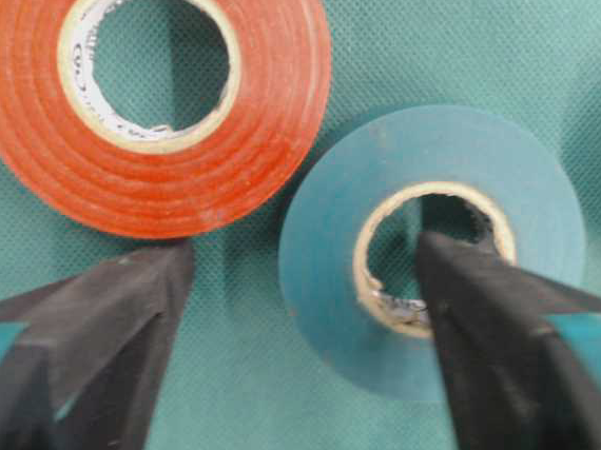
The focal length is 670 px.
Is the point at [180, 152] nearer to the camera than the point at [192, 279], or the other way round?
point at [180, 152]
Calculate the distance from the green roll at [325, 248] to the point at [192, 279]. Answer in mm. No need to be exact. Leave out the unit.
38
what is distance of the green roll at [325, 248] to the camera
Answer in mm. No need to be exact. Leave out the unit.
150
